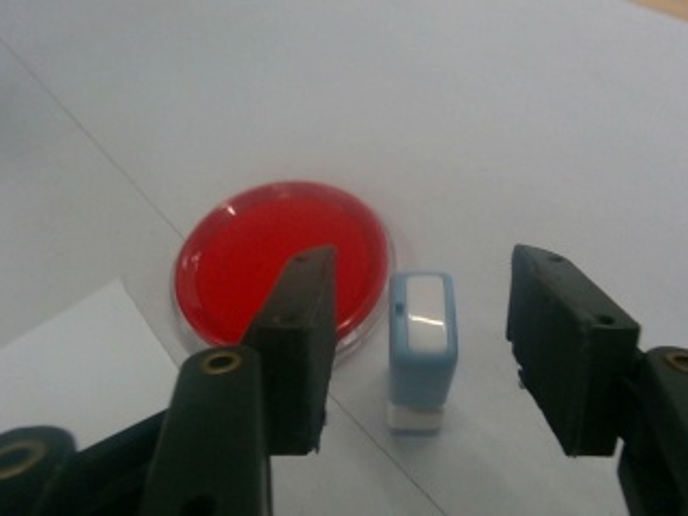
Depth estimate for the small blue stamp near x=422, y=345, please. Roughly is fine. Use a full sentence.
Judging by eye, the small blue stamp near x=422, y=345 is 101mm from the camera.
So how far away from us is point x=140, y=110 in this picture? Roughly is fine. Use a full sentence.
The image puts point x=140, y=110 at a depth of 252mm.
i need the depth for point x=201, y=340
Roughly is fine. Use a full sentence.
From the lens, point x=201, y=340 is about 166mm away.
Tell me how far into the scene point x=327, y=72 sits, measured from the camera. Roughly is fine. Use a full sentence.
Point x=327, y=72 is at a depth of 258mm.
